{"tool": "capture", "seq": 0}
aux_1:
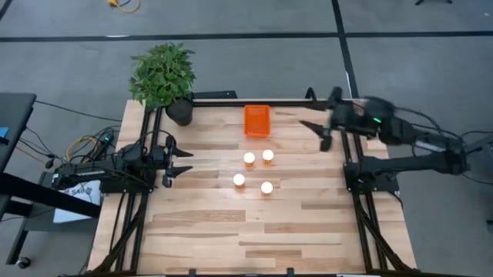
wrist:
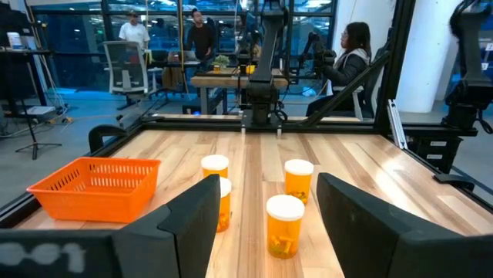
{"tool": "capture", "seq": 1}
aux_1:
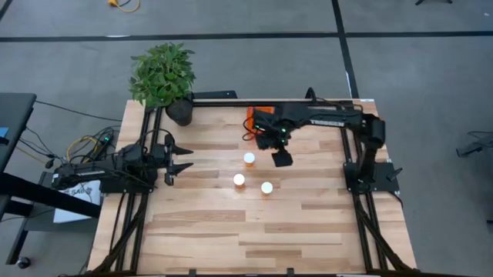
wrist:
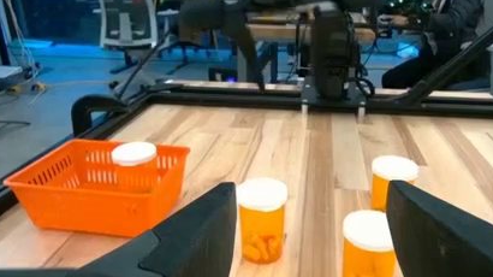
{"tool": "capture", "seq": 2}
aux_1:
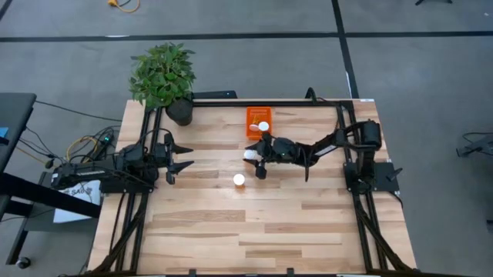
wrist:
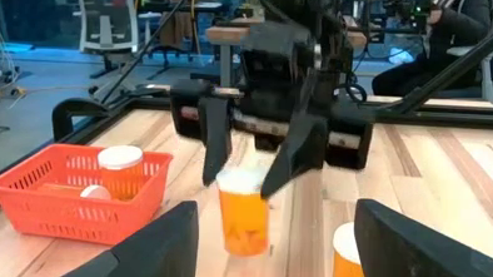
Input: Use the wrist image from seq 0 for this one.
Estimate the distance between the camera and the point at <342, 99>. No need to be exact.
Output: 0.7m.
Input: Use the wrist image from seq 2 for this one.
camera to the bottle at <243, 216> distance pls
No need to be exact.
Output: 0.3m.
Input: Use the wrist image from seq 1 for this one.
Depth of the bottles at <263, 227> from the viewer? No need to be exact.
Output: 0.3m.
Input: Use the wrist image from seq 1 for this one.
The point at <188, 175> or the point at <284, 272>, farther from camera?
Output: The point at <188, 175>.
